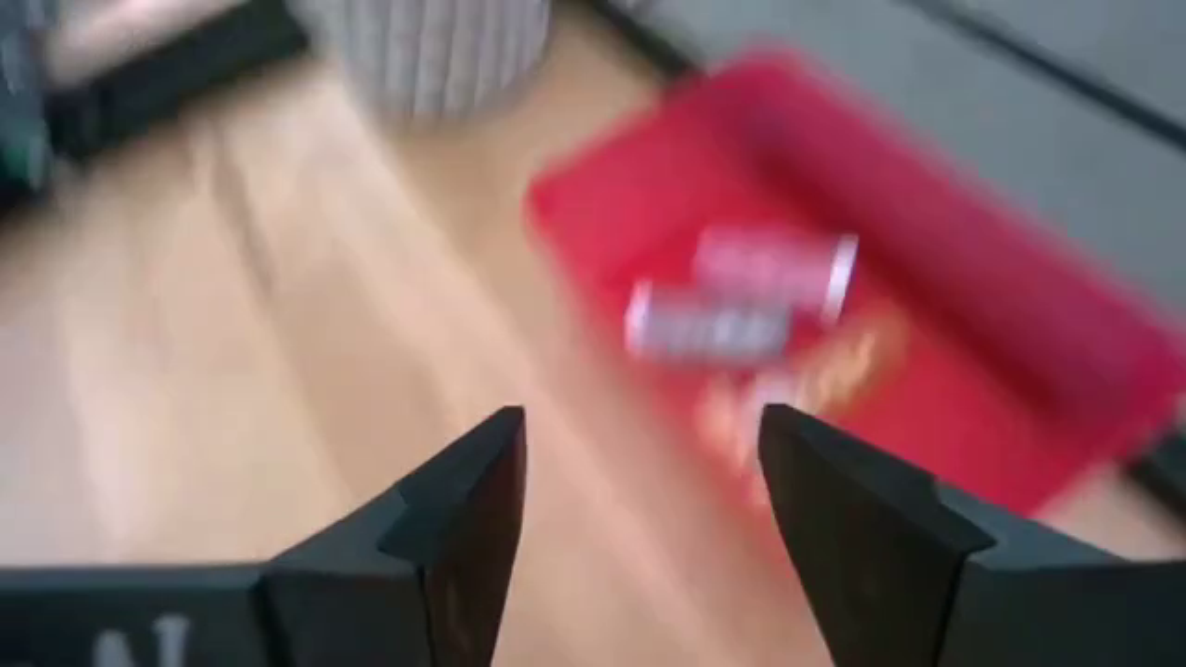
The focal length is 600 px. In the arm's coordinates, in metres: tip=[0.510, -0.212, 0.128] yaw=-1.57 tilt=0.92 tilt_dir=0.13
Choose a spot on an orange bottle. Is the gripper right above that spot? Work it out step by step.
Orange bottle: at (814, 388)
Where the gripper would land: (676, 564)
Gap right in the image ~ 0.056 m
Gap up in the image ~ 0.060 m
Image right, in the arm's axes = (cos(yaw), sin(yaw)) = (cos(-1.57), sin(-1.57)) = (0.001, -1.000)
Image up, in the arm's axes = (-sin(yaw), cos(yaw)) = (1.000, 0.001)
Move = gap right * image right + gap up * image up = 0.056 * (0.001, -1.000) + 0.060 * (1.000, 0.001) = (0.060, -0.056) m
Goal = tip + move = (0.510, -0.212) + (0.060, -0.056) = (0.570, -0.268) m
Distance to move = sqrt(0.060**2 + (-0.056)**2) = 0.082 m
Lined up (within 0.02 m)? 0.082 >= 0.02, so no
